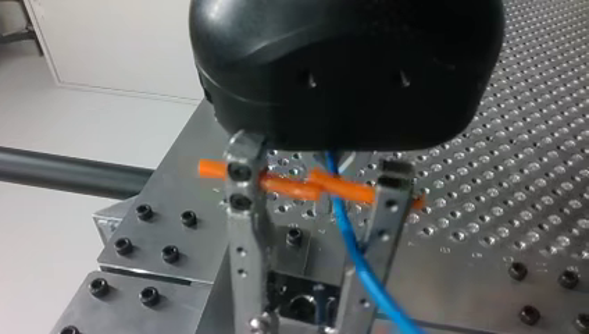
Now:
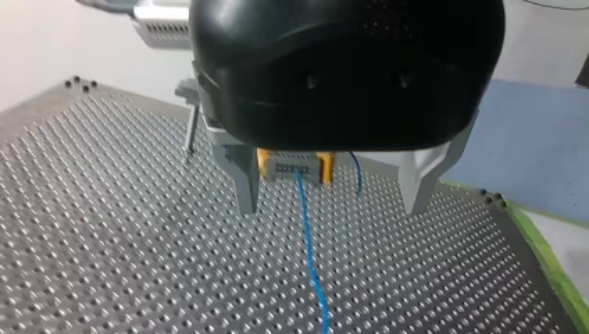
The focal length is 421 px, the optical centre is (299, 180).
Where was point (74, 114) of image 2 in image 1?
out of view
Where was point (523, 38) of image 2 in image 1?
out of view
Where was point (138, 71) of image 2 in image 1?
out of view
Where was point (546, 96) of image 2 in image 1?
out of view
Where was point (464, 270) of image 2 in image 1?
out of view
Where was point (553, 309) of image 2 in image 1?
out of view
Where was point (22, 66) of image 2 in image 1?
out of view
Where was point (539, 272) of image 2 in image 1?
out of view
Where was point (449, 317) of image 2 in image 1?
out of view
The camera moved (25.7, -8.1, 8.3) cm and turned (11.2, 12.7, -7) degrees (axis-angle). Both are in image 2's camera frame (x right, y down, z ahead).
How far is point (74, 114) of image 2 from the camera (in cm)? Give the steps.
Same point in image 1: out of view, so can't triangulate
Depth by eye: about 63.8 cm
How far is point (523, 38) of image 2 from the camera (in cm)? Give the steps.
Same point in image 1: out of view, so can't triangulate
Depth by eye: about 108.6 cm
